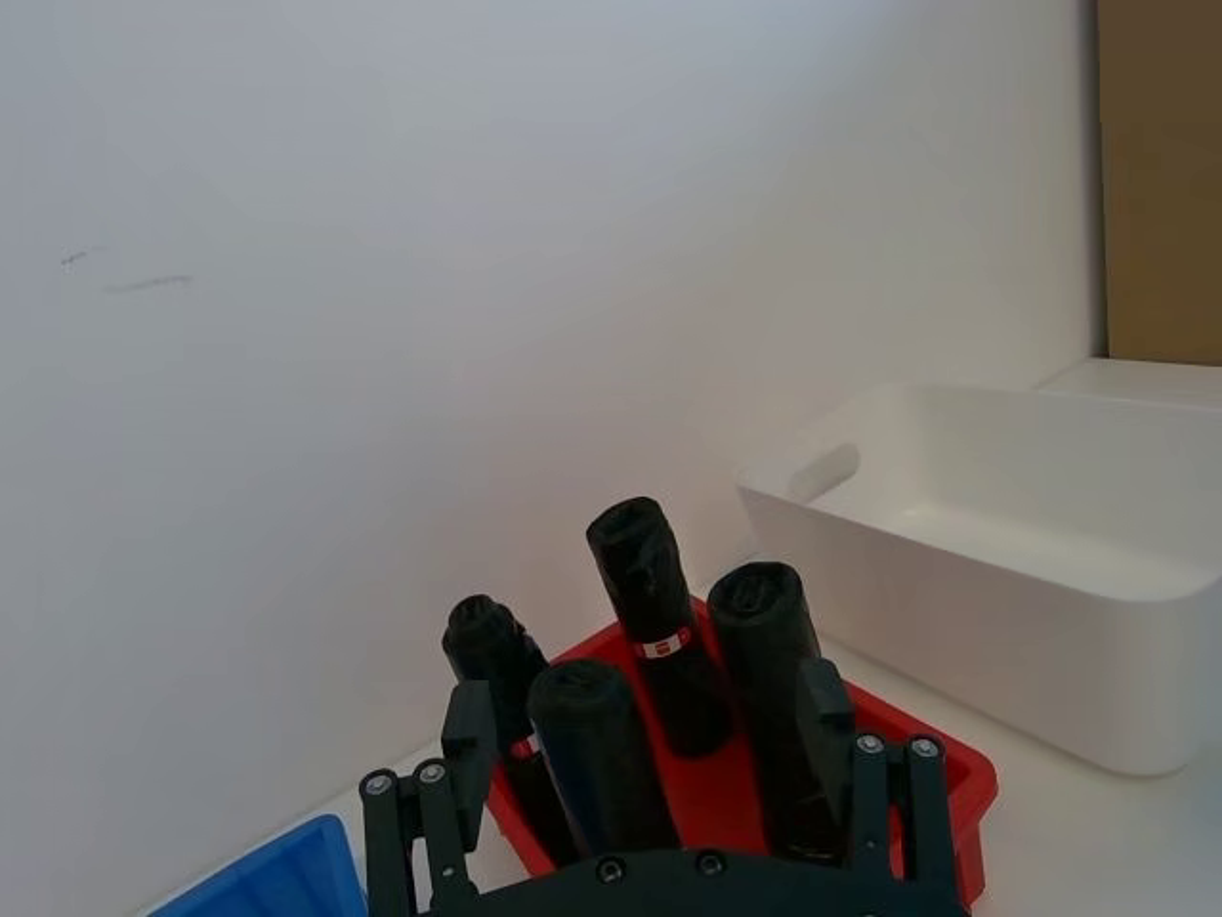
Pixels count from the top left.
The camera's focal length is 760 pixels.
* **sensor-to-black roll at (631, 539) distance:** 15 inches
